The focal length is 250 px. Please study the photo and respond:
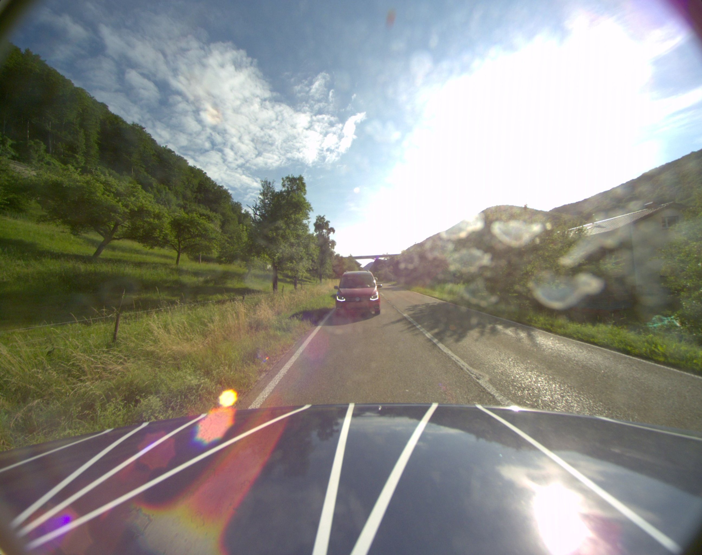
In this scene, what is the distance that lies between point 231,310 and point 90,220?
15.1 metres

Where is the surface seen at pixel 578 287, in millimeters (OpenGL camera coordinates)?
(15707, -520, -17096)

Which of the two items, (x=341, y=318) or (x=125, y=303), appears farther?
(x=125, y=303)

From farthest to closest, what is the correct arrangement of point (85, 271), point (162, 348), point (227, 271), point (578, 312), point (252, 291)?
point (227, 271), point (252, 291), point (578, 312), point (85, 271), point (162, 348)

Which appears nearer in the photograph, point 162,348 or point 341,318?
point 162,348

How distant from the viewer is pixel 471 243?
16.3m

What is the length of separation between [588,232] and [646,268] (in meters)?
6.01

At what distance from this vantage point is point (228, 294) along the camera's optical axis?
16.2 m

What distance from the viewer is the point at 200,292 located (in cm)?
1525

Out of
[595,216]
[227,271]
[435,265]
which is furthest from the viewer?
[435,265]

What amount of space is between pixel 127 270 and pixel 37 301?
17.7 feet

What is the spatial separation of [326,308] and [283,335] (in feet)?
17.7

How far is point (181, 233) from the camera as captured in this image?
22175mm

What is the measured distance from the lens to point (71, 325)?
8.16m

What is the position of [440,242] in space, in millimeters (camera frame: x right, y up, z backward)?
(12668, 5476, -35587)

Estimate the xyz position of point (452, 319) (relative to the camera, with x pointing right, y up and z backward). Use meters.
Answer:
(3.59, -1.41, -8.81)

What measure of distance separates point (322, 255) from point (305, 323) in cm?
2722

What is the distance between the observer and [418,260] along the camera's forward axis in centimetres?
3458

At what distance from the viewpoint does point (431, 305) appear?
43.1ft

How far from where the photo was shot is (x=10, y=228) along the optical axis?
19.9 metres

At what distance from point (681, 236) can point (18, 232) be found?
37920 mm

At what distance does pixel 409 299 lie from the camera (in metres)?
16.6
